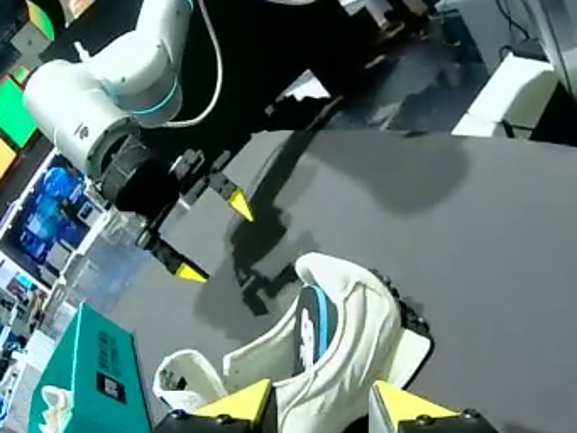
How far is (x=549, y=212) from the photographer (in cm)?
26.9

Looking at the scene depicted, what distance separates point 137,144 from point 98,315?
1.614 feet

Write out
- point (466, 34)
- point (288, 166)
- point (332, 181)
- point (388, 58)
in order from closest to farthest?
point (332, 181) → point (288, 166) → point (466, 34) → point (388, 58)

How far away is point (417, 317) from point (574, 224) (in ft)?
0.561

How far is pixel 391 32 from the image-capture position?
3107 mm

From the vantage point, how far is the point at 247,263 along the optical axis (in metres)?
0.581

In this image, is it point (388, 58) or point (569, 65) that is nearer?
point (569, 65)

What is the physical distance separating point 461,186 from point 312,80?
3.042 m

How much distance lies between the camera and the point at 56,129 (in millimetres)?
380

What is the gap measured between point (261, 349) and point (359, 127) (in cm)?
228.0

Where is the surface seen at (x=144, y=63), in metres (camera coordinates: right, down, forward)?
(-0.211, -0.222, 0.455)

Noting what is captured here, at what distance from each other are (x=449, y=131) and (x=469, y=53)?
3.147 ft

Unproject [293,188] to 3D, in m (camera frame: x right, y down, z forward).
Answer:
(0.009, -0.051, 0.650)

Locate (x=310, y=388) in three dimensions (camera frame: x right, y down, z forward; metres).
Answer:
(0.012, 0.114, 0.220)

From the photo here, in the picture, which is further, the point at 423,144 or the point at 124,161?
the point at 423,144

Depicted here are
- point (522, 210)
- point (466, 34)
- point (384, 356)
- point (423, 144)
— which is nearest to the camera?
point (384, 356)

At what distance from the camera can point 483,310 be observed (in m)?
0.261

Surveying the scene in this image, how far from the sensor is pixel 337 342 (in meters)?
0.232

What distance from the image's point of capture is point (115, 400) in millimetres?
465

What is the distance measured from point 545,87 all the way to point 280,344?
2.840ft

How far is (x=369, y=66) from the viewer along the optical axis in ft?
10.294

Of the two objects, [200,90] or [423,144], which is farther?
[200,90]

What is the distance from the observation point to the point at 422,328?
287mm
